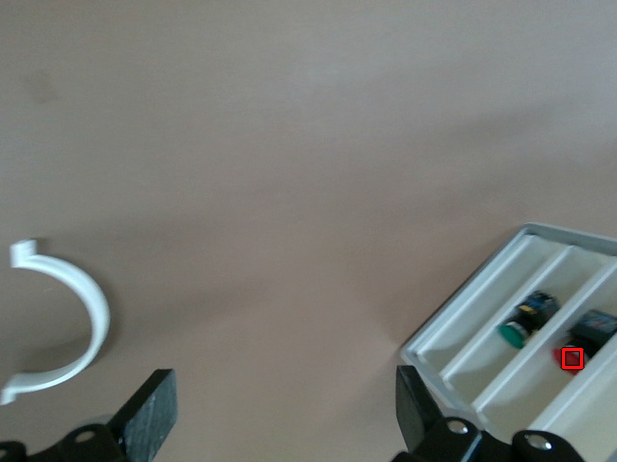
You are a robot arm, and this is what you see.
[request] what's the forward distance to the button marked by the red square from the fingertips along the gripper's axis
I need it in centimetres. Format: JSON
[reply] {"result_cm": 23.7}
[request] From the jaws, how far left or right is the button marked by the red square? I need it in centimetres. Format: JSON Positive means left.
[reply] {"left_cm": -29.7}
